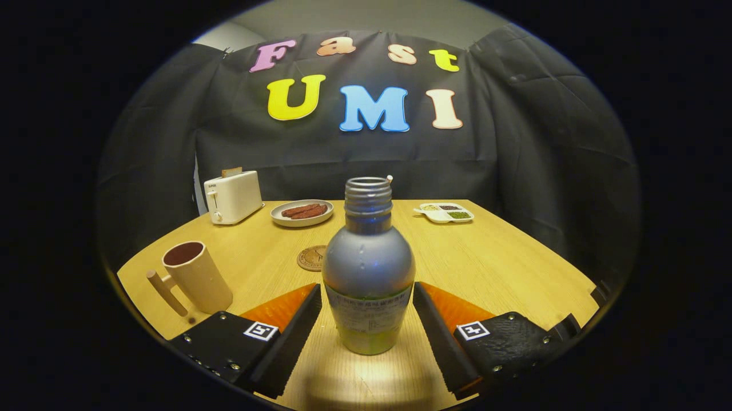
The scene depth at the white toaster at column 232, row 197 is 49.5cm.
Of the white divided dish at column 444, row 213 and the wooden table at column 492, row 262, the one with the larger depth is the white divided dish.
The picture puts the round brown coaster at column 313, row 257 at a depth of 33.0cm.
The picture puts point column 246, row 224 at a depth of 49.7cm.
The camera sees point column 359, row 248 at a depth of 10.5cm.
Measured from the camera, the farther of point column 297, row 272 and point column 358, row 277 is point column 297, row 272.
